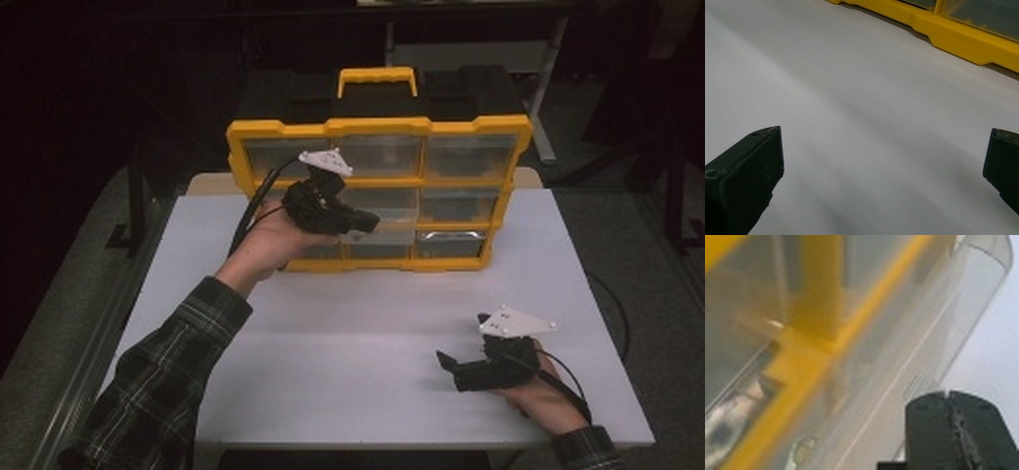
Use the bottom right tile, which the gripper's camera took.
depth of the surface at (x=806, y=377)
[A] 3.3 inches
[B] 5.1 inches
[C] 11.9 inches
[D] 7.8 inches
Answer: [D] 7.8 inches
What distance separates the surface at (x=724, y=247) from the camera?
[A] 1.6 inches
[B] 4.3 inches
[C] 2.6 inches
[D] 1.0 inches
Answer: [B] 4.3 inches
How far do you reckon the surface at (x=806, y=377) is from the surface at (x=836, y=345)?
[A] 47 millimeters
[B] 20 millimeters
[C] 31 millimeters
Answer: [B] 20 millimeters
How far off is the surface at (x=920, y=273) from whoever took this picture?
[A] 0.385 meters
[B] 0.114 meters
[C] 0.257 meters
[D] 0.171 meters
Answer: [C] 0.257 meters
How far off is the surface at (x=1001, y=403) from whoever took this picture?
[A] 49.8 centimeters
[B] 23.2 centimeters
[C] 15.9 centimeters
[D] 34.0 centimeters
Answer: [D] 34.0 centimeters
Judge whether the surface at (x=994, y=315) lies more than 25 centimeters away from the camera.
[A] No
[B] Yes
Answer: [B] Yes
